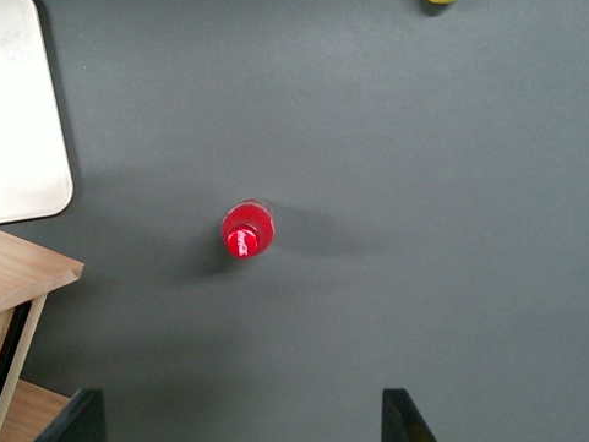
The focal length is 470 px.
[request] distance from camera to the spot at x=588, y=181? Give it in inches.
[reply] Depth: 23.5in.
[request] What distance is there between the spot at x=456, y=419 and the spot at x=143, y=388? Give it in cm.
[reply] That's roughly 41.4cm.
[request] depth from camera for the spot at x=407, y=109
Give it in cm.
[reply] I'd say 57.5cm.
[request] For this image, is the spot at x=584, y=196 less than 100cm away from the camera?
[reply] yes
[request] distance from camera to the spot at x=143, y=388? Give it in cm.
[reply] Its depth is about 60.1cm.
